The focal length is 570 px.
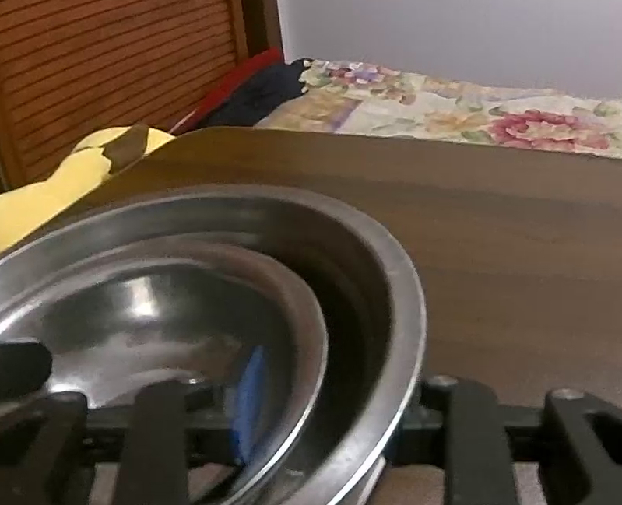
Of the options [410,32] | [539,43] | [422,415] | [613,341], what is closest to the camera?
[422,415]

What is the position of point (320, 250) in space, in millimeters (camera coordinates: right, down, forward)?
(3, 0, 173)

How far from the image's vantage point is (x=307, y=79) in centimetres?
142.0

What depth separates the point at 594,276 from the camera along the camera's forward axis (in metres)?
0.27

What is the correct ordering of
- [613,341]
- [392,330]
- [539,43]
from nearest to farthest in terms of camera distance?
[392,330] → [613,341] → [539,43]

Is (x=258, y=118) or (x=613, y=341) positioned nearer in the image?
(x=613, y=341)

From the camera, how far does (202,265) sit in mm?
185

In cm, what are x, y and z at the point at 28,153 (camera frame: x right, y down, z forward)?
(-47.3, -16.0, 87.2)

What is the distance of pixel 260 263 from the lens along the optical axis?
0.18m

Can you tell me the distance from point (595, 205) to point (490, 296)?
0.391ft

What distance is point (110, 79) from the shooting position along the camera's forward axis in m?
1.01

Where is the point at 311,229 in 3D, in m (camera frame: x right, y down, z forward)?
(0.000, -0.007, 0.177)

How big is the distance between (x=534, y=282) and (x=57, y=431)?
0.25 metres

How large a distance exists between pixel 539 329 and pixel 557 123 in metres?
1.04

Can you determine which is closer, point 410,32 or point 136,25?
point 136,25

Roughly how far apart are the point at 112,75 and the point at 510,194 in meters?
0.88

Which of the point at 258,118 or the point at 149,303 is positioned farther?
the point at 258,118

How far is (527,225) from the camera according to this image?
1.061ft

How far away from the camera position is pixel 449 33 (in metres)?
2.06

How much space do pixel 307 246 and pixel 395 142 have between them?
29.5 centimetres

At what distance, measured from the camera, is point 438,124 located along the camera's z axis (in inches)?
47.34

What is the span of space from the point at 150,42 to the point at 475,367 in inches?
41.04

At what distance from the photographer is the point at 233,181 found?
42.2 cm
